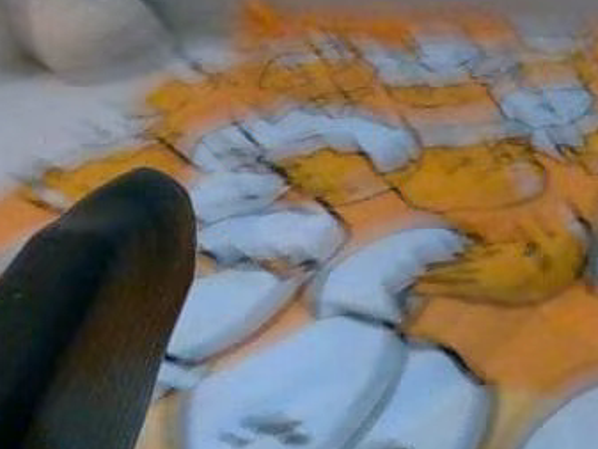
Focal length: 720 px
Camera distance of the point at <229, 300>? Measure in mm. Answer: 496 mm.
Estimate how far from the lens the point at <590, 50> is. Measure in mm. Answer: 832 mm.
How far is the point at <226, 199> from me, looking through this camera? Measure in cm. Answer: 64 cm.
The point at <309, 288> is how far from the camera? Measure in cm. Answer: 49 cm.
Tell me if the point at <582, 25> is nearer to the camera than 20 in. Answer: No.
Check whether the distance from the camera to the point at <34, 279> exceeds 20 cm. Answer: No.
